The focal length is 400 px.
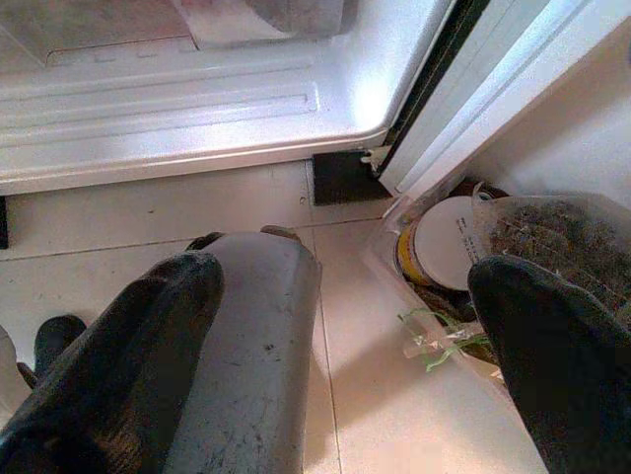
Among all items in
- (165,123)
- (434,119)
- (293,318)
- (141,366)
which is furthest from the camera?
(165,123)

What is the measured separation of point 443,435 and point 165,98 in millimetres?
551

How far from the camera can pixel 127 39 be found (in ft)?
1.276

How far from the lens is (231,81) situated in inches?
15.63

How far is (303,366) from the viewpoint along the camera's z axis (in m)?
0.117

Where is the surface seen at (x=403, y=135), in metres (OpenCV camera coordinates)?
(0.079, -0.086, 0.358)

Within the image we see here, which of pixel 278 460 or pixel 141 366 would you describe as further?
pixel 278 460

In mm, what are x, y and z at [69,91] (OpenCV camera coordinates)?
(-243, -138, 393)

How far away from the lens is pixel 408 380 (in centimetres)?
56.3

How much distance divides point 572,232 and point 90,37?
44.9 cm

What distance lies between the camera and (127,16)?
1.172 feet

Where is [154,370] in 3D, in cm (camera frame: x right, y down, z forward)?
(-2.7, 2.3, 6.7)

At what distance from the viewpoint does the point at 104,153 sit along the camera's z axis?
392 millimetres

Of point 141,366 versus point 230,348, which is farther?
point 230,348

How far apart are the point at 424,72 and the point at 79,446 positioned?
30.9 cm

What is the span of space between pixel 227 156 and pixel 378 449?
1.451ft

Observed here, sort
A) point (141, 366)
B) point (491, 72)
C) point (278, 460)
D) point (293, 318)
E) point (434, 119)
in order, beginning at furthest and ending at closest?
1. point (434, 119)
2. point (491, 72)
3. point (293, 318)
4. point (278, 460)
5. point (141, 366)

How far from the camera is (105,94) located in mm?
393

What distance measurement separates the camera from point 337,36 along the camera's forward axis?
406 millimetres

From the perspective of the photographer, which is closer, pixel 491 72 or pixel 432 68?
pixel 491 72

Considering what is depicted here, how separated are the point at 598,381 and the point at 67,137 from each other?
45.2 cm

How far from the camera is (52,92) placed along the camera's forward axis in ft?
1.289

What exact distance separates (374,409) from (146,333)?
1.828 ft
